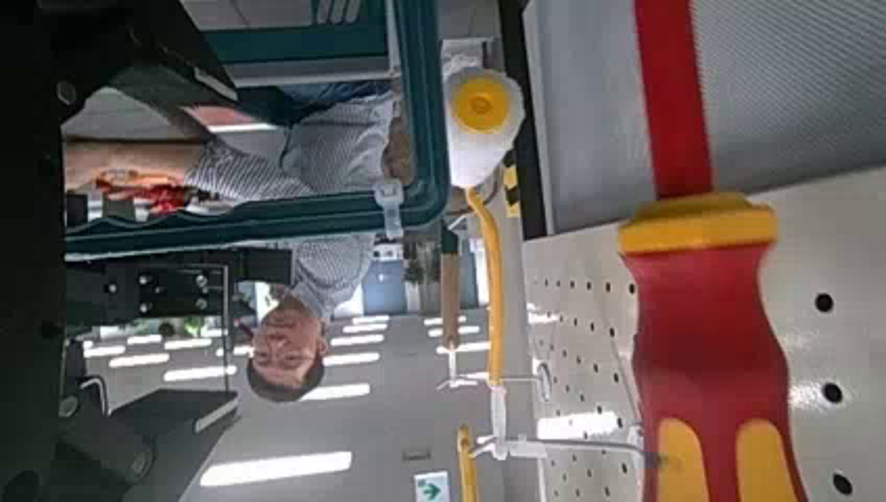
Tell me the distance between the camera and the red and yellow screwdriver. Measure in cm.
roughly 6.8 cm
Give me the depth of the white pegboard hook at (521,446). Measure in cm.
roughly 24.4 cm
